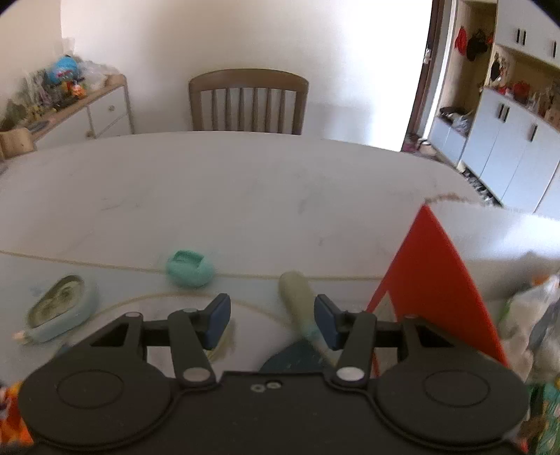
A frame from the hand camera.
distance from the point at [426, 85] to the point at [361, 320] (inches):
123.9
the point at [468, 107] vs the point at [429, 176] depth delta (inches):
62.5
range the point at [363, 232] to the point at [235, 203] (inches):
5.4
